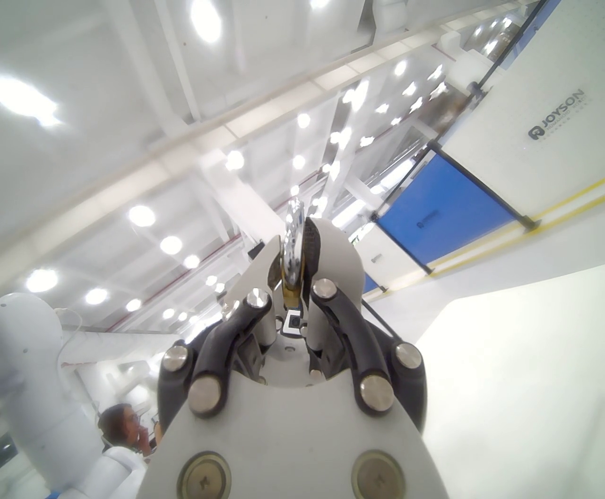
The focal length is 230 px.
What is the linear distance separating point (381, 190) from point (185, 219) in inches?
220.75

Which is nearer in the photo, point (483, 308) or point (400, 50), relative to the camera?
point (483, 308)

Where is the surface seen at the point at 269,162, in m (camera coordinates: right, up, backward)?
(-0.590, 1.633, -4.753)

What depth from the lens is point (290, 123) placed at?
4.316m

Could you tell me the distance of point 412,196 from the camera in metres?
2.631

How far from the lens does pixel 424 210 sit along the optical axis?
8.636ft

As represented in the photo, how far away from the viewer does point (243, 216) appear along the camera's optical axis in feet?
10.943

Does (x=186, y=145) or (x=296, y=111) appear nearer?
(x=186, y=145)

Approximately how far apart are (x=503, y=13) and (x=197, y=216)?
8241mm

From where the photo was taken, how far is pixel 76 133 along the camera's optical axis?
2.592 metres

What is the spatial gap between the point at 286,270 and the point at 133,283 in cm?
609.0

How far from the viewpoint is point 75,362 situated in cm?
437.6

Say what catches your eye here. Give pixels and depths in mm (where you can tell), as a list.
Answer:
- shackle (295,219)
- brass lock (290,284): 158 mm

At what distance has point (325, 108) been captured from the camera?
15.203 ft

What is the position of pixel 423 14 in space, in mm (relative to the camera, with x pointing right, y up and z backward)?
(2640, 4701, -4314)

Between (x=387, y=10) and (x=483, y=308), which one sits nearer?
(x=483, y=308)

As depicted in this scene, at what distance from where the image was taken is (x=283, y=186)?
5713 millimetres

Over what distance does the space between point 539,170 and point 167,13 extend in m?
3.810
